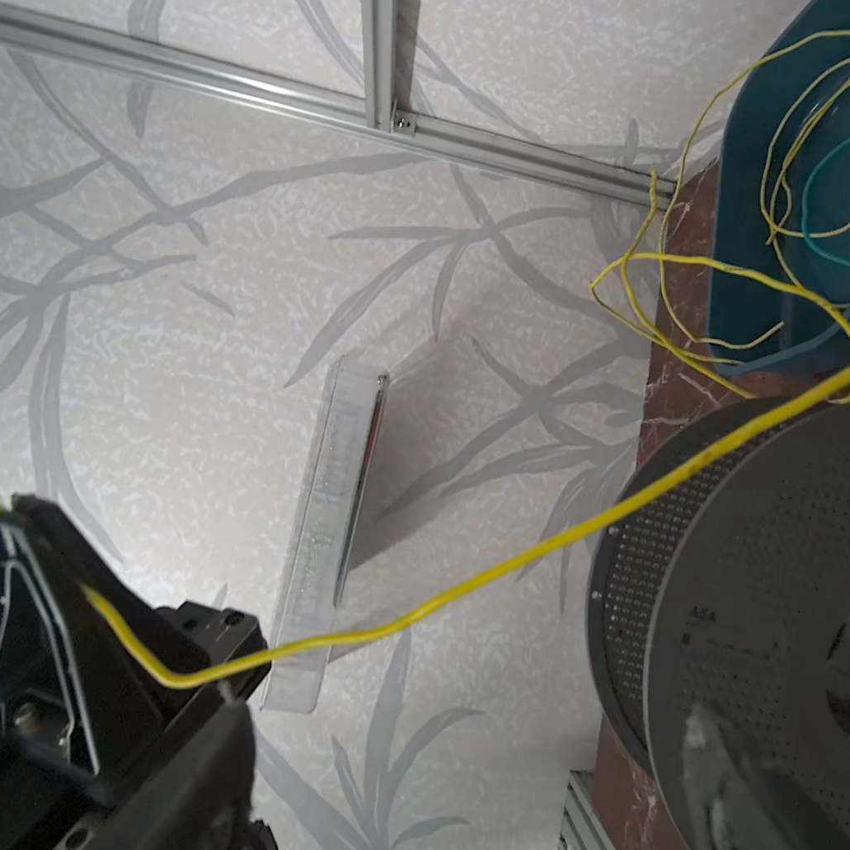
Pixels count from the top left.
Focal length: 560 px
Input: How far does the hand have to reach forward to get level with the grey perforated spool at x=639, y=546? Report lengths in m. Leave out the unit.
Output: 0.148
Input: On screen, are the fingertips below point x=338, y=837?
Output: no
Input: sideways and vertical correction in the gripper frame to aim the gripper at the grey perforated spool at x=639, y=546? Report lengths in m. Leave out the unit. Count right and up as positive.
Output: +0.088, -0.088
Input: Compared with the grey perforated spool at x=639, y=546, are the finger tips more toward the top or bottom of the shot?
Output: bottom
